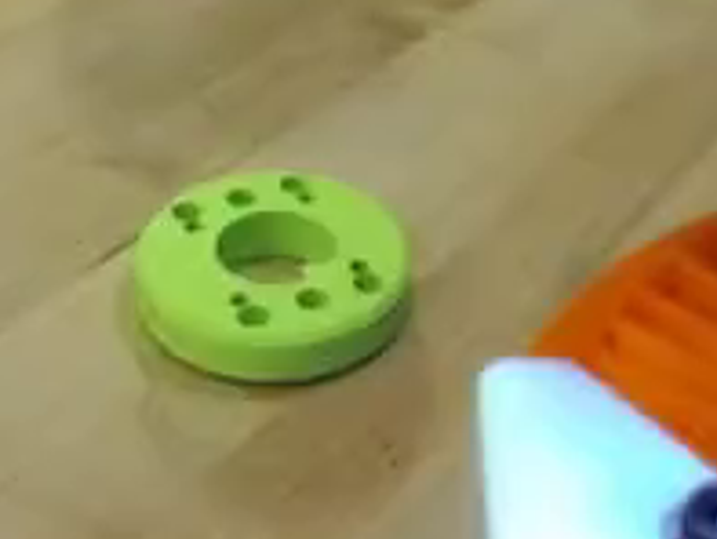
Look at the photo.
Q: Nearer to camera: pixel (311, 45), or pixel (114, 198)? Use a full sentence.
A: Comparing how far pixel (311, 45) and pixel (114, 198) are from the camera, the nearer is pixel (114, 198).
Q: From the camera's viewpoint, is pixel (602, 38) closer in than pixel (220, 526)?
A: no
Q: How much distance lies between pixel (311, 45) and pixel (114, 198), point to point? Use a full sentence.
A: The 3D distance between pixel (311, 45) and pixel (114, 198) comes to 13.4 centimetres.
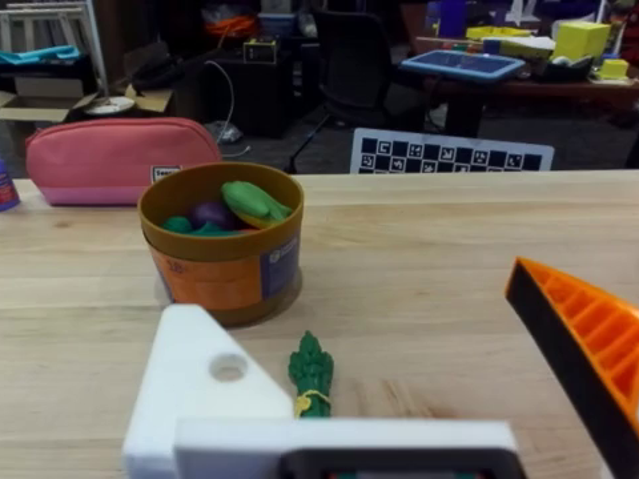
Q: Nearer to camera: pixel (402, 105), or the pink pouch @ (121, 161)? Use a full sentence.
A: Comparing how far pixel (402, 105) and the pink pouch @ (121, 161) are from the camera, the nearer is the pink pouch @ (121, 161).
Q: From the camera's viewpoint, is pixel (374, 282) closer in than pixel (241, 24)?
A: yes
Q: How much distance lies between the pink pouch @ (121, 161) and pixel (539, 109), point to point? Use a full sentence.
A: The 3D distance between the pink pouch @ (121, 161) and pixel (539, 109) comes to 375.4 centimetres.
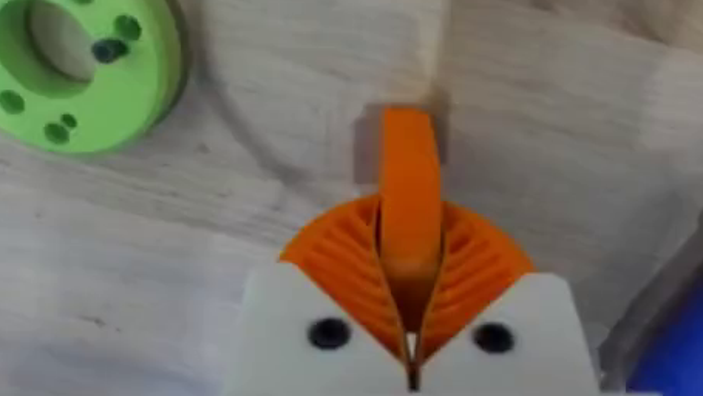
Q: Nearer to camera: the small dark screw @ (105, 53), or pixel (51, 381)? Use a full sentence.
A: Comparing how far the small dark screw @ (105, 53) and pixel (51, 381) are from the camera, the nearer is the small dark screw @ (105, 53).
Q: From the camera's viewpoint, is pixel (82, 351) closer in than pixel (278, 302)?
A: no
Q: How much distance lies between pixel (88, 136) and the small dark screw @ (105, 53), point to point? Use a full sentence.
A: The 3D distance between pixel (88, 136) and the small dark screw @ (105, 53) comes to 4.1 centimetres.
